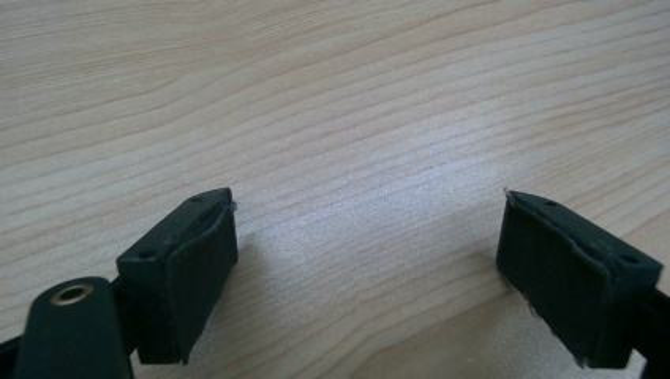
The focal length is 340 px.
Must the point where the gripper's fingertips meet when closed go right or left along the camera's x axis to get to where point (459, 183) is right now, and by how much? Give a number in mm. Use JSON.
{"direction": "right", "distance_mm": 34}

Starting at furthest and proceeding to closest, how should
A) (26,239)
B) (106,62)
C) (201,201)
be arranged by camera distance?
1. (106,62)
2. (26,239)
3. (201,201)

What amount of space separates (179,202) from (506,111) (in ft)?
0.420

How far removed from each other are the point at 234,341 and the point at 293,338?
0.017 metres

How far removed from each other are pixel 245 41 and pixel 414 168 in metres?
0.093

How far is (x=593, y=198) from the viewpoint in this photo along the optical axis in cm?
12.0

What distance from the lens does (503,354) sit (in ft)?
0.321

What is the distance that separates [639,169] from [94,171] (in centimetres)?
19.7

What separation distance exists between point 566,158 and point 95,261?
0.546ft

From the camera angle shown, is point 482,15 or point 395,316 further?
point 482,15

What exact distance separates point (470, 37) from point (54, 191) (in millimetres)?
176

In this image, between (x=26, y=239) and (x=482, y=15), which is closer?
(x=26, y=239)

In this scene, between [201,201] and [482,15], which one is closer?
[201,201]

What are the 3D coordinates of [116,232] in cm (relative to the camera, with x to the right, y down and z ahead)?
(-7.2, 1.4, 11.2)

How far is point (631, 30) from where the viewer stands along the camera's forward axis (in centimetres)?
15.7

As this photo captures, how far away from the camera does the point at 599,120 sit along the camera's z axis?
0.442ft

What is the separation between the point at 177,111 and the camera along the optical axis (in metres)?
0.133

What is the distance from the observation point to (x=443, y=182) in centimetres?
12.2

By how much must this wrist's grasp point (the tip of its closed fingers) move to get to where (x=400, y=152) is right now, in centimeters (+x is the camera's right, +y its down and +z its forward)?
(1.5, -2.1, 1.3)

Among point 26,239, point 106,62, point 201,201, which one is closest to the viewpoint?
point 201,201

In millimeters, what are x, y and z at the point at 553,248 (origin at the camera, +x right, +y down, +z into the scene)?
(46, 12, 72)

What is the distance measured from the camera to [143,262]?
6.0 cm

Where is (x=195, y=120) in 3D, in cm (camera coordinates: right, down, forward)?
(-5.4, -2.7, 13.1)

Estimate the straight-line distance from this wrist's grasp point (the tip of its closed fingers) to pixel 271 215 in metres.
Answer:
0.031

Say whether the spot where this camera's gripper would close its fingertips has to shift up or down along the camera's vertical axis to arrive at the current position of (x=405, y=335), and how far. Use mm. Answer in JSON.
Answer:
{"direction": "down", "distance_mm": 35}

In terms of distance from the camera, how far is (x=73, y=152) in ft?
0.408

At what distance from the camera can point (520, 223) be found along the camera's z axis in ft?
0.271
